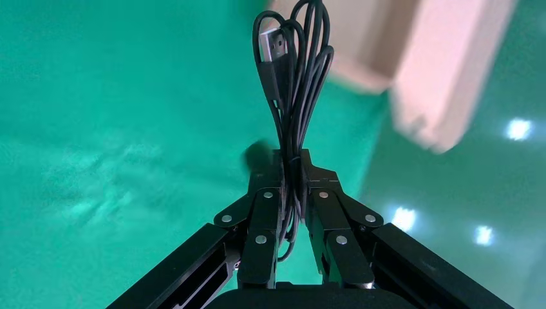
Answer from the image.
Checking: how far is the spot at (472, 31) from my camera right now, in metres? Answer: 0.449 metres
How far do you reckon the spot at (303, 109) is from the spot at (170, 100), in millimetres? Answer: 234 millimetres
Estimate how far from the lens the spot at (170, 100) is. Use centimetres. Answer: 32.3 centimetres
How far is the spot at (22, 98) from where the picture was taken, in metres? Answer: 0.279 metres
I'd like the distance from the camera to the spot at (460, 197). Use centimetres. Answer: 51.4 centimetres
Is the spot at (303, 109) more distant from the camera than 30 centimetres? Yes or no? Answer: no
